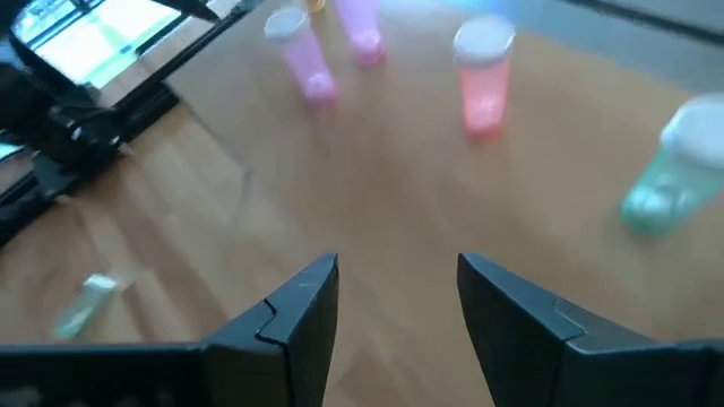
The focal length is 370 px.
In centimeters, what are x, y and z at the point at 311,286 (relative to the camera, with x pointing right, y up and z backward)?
(-1.3, -1.8, -8.1)

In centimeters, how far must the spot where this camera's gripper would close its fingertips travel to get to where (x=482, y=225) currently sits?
9.4

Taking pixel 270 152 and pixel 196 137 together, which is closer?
pixel 270 152

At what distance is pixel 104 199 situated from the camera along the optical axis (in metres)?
0.498

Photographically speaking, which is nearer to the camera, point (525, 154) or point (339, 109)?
point (525, 154)

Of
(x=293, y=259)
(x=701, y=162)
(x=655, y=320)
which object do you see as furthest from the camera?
(x=293, y=259)

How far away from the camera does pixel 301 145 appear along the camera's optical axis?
0.817 feet

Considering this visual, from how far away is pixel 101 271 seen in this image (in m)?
0.439

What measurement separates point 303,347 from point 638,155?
0.647ft

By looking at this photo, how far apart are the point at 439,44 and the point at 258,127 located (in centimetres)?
14.3

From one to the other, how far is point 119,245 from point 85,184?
5.72 inches

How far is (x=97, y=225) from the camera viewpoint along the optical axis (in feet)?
1.565

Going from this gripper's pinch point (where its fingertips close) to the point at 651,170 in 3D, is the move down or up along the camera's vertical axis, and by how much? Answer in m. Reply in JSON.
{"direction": "up", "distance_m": 0.032}

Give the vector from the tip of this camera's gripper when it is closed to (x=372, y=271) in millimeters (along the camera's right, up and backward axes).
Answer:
(-9, -18, -85)

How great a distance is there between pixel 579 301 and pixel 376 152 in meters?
0.135

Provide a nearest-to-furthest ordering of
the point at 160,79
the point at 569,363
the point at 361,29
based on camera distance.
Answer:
the point at 569,363
the point at 361,29
the point at 160,79

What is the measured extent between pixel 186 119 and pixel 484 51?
1.619 feet

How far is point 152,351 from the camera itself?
1.37 inches

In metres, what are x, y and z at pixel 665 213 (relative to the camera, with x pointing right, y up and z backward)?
(0.125, -0.004, -0.154)

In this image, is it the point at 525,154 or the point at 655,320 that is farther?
the point at 525,154

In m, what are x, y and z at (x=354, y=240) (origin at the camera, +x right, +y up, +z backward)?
(-0.009, -0.021, -0.205)

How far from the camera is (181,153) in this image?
50.3cm

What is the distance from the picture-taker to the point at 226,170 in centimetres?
46.6

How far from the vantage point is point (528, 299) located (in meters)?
0.075

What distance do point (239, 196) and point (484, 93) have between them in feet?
1.104

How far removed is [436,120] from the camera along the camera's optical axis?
0.751 feet

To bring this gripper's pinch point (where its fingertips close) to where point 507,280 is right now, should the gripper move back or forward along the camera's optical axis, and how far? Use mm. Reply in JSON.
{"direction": "back", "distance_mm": 24}
